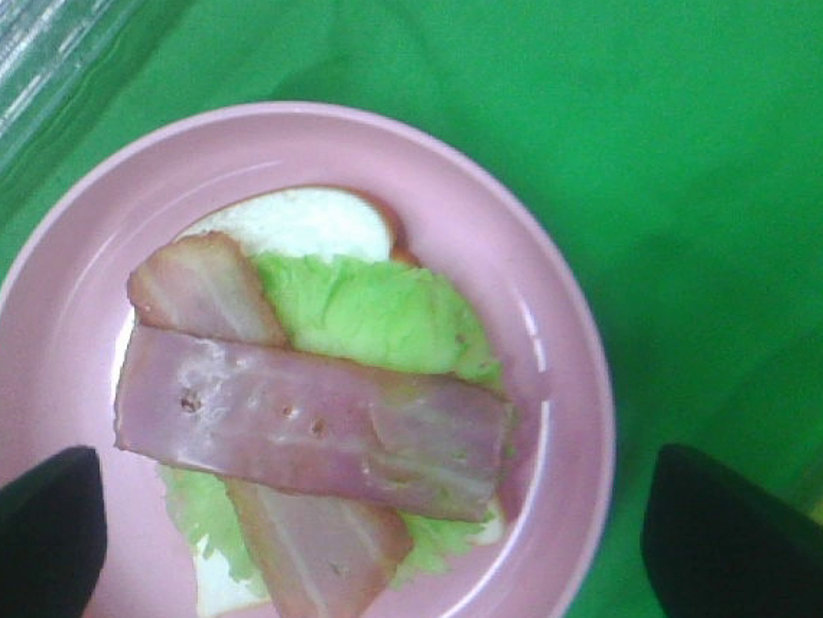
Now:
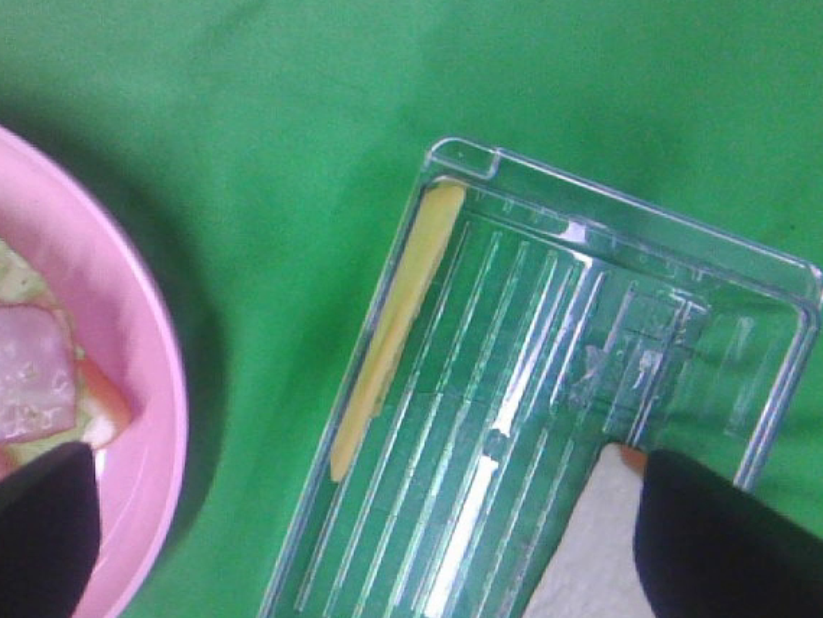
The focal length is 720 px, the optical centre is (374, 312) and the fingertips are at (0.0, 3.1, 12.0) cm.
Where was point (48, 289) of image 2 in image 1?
[500, 379]
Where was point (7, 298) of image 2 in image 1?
[462, 374]
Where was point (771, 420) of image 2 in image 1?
out of view
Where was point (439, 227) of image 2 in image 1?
out of view
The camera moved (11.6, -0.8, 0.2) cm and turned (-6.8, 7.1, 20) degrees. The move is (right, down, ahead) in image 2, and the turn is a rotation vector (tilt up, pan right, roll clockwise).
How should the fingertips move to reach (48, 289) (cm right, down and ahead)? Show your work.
Match in image 1: (500, 379)
Lens distortion: small
Corrected for the turn = (500, 379) rotated by (6.8, -7.1, -20) degrees = (411, 264)
Disparity in x = 411 - 48 = 363 px
Pixels from centre = 411 - 374 = 37 px
Depth = (focal length * move right - pixels from centre * move ahead) / disparity = (720 * 11.6 - 37 * 0.2) / 363 = (8352 - 7.4) / 363 = 8344.6 / 363 = 23.0 cm
Right of the camera = (x - centre x) * depth / focal length = (48 - 374) * 23.0 / 720 = -10.4 cm
Down from the camera = (y - centre y) * depth / focal length = (289 - 312) * 23.0 / 720 = -0.7 cm
Offset = (right, down, depth) - fingertips = (-10.4, -0.7, 23.0) - (0.0, 3.1, 12.0) = (-10.4, -3.8, 11.0) cm
Between the fingers? no
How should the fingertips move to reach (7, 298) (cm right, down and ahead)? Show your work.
Match in image 1: (462, 374)
Lens distortion: small
Corrected for the turn = (462, 374) rotated by (6.8, -7.1, -20) degrees = (375, 272)
Disparity in x = 375 - 7 = 368 px
Pixels from centre = 375 - 374 = 1 px
Depth = (focal length * move right - pixels from centre * move ahead) / disparity = (720 * 11.6 - 1 * 0.2) / 368 = (8352 - 0.2) / 368 = 8351.8 / 368 = 22.7 cm
Right of the camera: about -11.4 cm
Down from the camera: about -0.4 cm
Offset = (right, down, depth) - fingertips = (-11.4, -0.4, 22.7) - (0.0, 3.1, 12.0) = (-11.4, -3.5, 10.7) cm
Between the fingers? no
